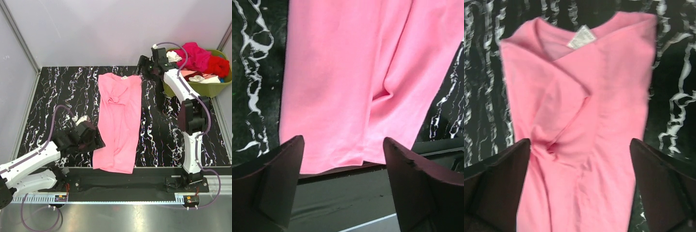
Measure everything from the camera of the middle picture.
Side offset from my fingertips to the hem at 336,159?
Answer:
11 millimeters left
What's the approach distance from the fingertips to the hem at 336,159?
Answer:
33 millimeters
